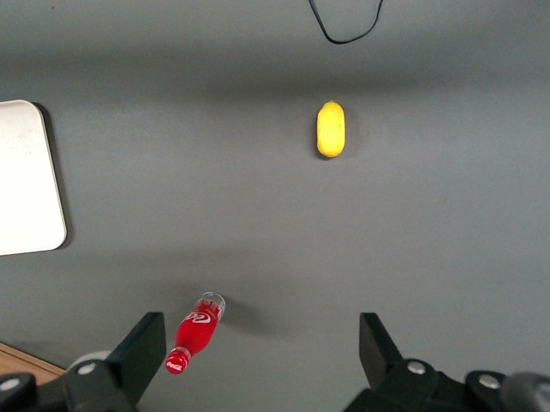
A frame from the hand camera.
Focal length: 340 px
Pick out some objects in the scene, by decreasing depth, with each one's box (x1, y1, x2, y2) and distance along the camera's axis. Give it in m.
- yellow oblong object: [317, 100, 345, 158]; 0.502 m
- red soda bottle: [166, 292, 225, 374]; 0.487 m

